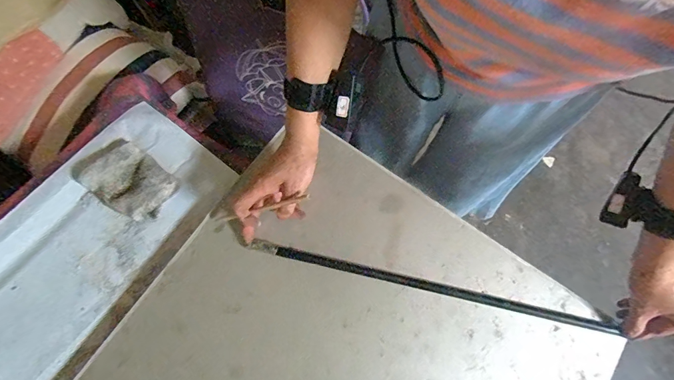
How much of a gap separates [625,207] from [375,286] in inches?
13.28

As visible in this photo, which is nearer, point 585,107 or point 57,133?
point 585,107

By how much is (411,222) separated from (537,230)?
100.9cm

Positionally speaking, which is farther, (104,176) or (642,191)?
(104,176)

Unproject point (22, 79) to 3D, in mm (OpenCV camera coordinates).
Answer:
(-663, -233, 792)

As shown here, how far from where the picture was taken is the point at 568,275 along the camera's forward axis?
1.311m

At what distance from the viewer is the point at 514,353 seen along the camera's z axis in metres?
0.528

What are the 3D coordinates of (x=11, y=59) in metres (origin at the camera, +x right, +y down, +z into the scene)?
(-0.660, -0.266, 0.761)

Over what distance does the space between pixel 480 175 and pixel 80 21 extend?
3.118ft

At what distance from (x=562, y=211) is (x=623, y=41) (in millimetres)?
1326

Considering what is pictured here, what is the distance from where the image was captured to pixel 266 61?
28.25 inches

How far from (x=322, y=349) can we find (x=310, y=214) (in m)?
0.189

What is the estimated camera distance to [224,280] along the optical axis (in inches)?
21.28

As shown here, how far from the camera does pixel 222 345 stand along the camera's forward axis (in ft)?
1.686

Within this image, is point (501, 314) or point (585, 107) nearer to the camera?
point (585, 107)

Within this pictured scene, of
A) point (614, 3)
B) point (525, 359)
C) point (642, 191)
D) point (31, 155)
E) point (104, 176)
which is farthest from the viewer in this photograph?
point (31, 155)

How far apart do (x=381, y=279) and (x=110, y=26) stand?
2.975ft

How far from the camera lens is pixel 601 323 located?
53.6 centimetres

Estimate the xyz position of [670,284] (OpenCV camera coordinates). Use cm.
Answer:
(41.2, 11.7, 46.4)

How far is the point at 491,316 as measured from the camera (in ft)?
1.772

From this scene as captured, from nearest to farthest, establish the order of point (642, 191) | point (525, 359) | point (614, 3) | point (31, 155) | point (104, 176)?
point (614, 3)
point (642, 191)
point (525, 359)
point (104, 176)
point (31, 155)

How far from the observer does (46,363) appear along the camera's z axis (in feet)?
1.732

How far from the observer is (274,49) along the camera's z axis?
0.694m
